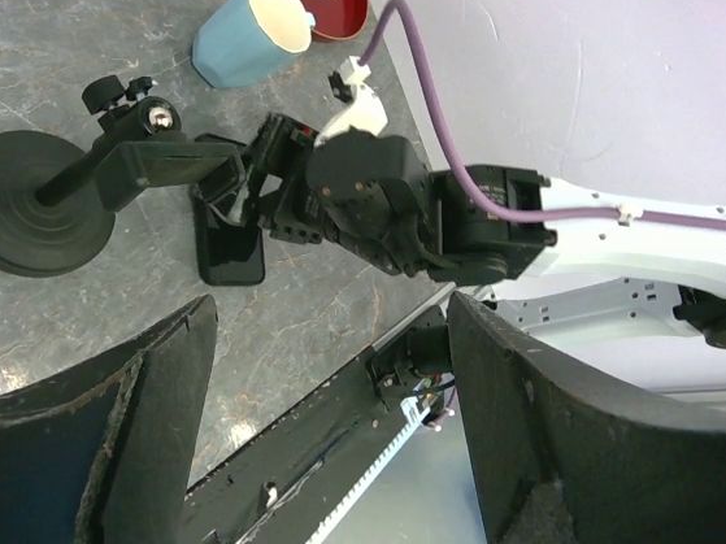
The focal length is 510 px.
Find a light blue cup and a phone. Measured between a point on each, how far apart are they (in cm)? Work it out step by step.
Light blue cup: pixel (259, 30), depth ≈ 46.1 cm
Phone: pixel (230, 251), depth ≈ 49.4 cm
Offset in the image plane ≈ 20.5 cm
Depth offset = 49.4 - 46.1 = 3.3 cm
Straight-line distance = √(offset in the image plane² + depth offset²) = √(20.5² + 3.3²) = 20.8 cm
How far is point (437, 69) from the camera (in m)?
0.877
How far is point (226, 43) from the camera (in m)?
0.488
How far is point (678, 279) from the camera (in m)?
0.382
